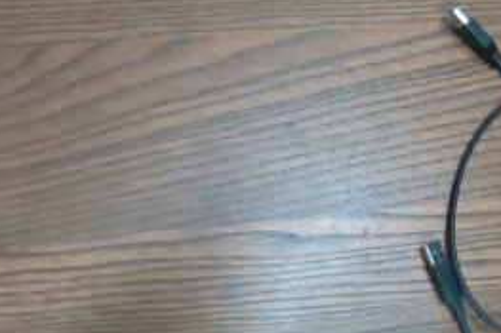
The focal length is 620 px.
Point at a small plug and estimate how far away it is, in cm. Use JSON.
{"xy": [473, 35], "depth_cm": 40.5}
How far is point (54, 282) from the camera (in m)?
0.35
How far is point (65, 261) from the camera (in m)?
0.35
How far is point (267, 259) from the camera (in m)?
0.37
